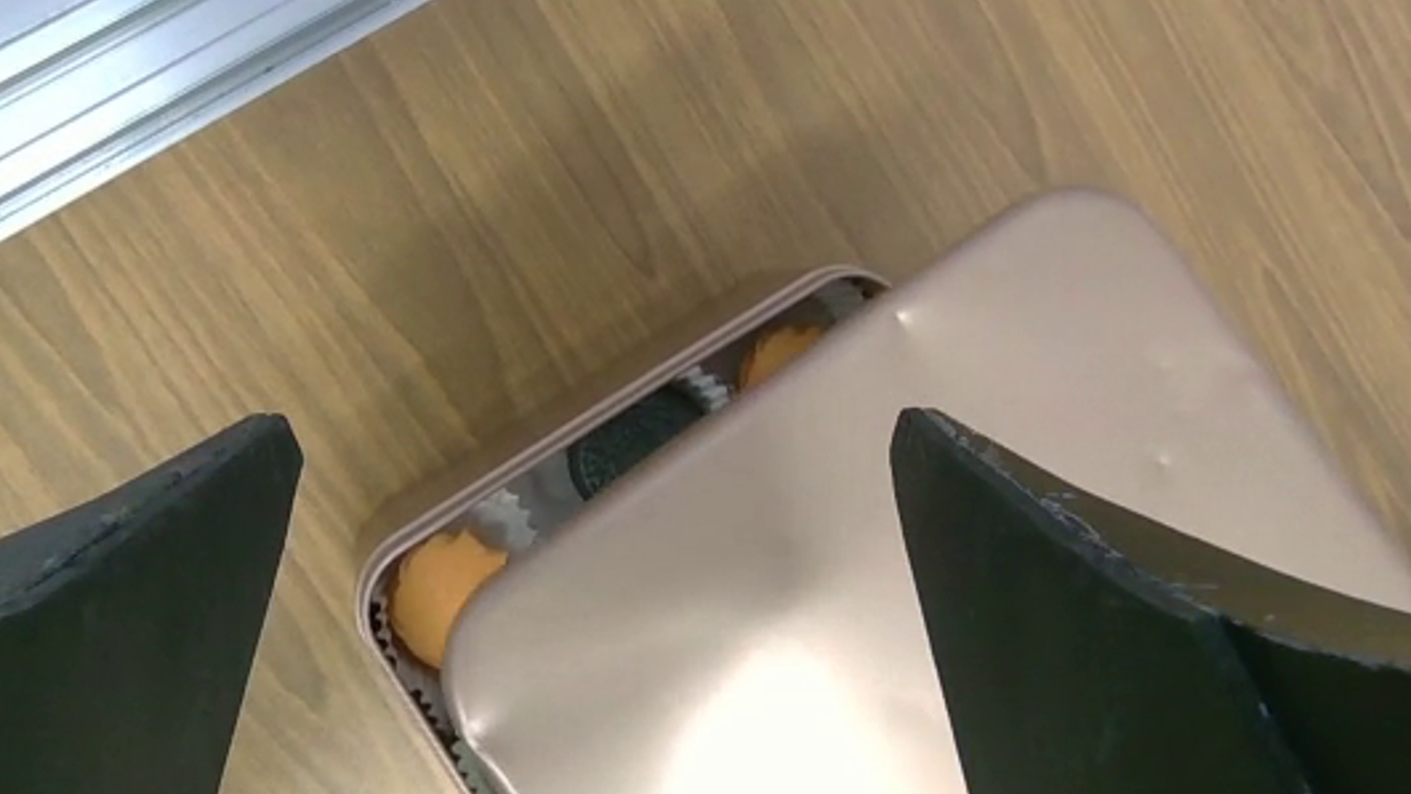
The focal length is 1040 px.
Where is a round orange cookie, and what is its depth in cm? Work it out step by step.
Pixel: (443, 574)
Edge pixels: (403, 642), (469, 536)
Size in the image = √((469 − 403)² + (642 − 536)²) = 125 px
Physical size ≈ 3.6 cm
Depth = focal length × physical size / size in the image = 1040 × 3.6 / 125 = 30.0 cm
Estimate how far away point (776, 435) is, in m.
0.223
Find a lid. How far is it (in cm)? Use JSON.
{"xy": [690, 688], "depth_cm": 21.5}
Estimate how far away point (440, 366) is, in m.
0.337
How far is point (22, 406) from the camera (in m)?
0.309
